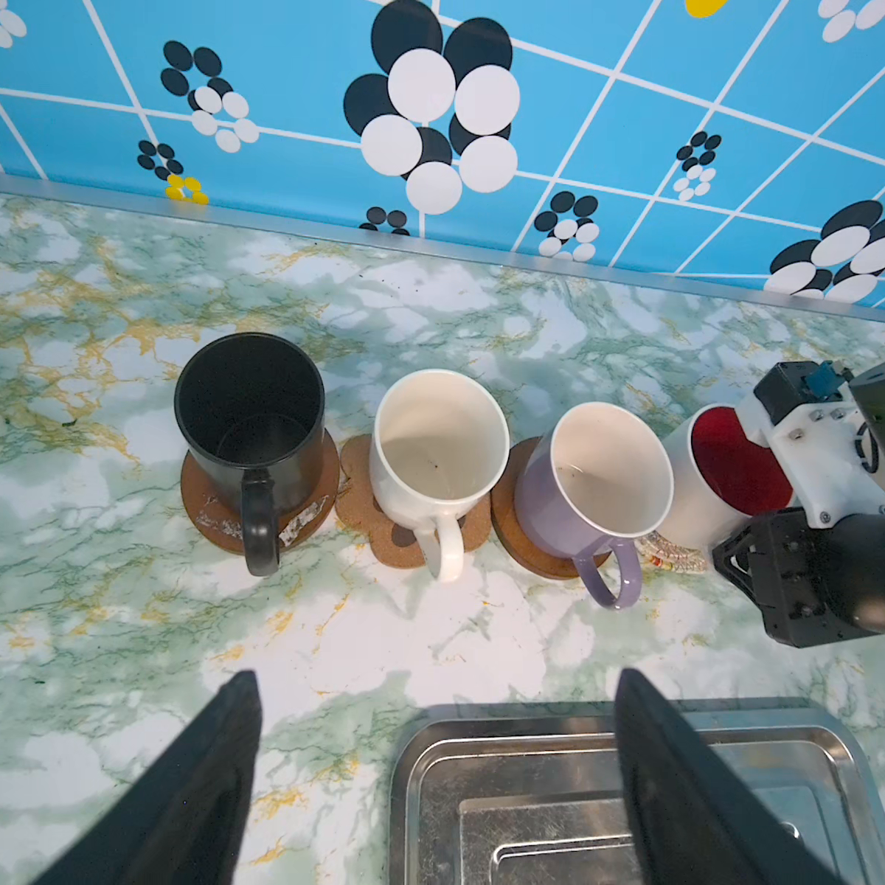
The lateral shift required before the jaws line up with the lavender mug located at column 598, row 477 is 0.133 m to the right.
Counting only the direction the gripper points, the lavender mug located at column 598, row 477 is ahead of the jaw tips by 0.261 m.
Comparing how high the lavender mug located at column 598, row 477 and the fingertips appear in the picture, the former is higher.
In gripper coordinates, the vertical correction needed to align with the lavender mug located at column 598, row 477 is 0.126 m down.
